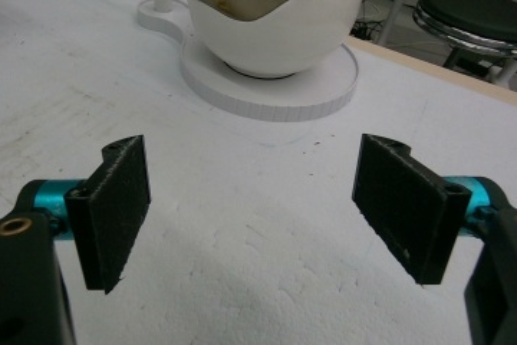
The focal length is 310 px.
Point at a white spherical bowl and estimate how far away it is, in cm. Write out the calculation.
Position in the image: (275, 46)
Edges: (201, 38), (343, 38)
Apparent span = 343 - 201 = 142 px
True span ≈ 10.7 cm
Distance from the camera = focal length × true span / apparent span = 310 × 10.7 / 142 = 23.4 cm
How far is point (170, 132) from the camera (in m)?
0.231
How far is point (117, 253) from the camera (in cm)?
8.6
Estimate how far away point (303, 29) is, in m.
0.207
